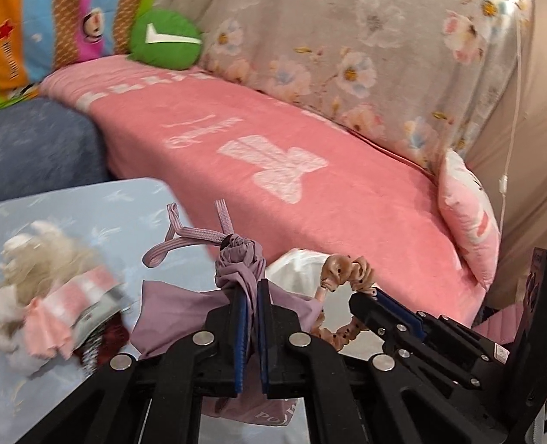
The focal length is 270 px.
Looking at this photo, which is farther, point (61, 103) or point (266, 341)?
point (61, 103)

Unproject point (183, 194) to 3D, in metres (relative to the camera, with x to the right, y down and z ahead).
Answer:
(-0.193, -0.059, 0.553)

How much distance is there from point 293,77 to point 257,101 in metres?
0.197

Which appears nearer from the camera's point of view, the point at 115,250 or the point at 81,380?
the point at 81,380

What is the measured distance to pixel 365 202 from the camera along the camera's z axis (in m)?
0.629

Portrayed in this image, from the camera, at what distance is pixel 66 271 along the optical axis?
0.779 feet

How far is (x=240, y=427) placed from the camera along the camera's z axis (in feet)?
0.774

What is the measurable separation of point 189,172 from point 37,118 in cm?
57.3

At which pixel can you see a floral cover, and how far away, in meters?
[337, 12], 0.731 meters

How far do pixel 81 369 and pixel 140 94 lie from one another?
29.60 inches

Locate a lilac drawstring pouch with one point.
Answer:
(241, 269)

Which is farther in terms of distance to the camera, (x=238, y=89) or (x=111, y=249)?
(x=238, y=89)

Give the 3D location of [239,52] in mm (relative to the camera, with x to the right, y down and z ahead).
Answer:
(-137, -730, 978)

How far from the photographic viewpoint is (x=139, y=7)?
0.781 m

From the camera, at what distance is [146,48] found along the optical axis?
35.24 inches

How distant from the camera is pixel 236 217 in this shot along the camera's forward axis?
52.3 centimetres

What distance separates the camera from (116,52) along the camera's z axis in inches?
33.42

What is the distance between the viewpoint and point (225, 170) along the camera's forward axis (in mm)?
522

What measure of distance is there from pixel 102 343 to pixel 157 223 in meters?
0.232
